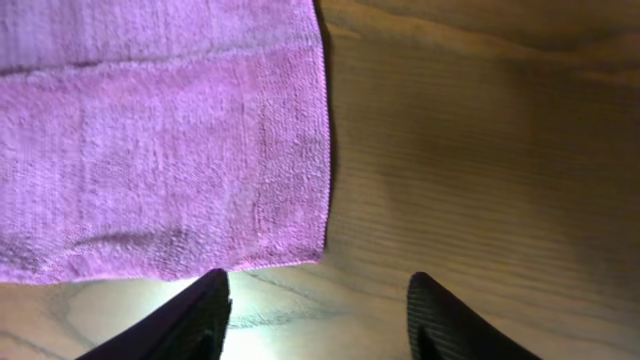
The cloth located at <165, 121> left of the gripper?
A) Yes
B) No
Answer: A
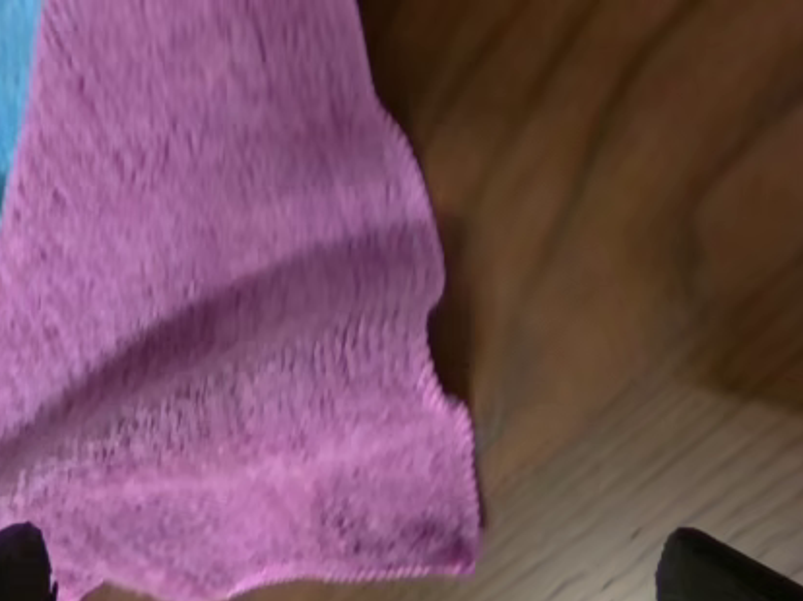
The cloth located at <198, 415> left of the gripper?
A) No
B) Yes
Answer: B
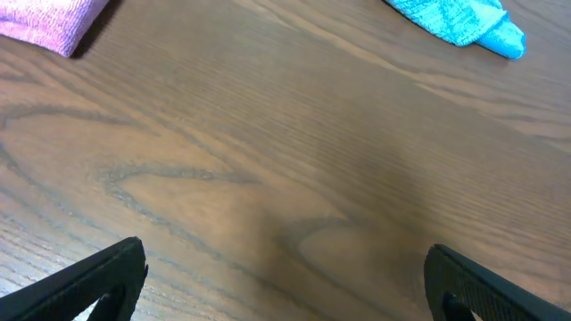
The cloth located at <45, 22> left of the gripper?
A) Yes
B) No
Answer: A
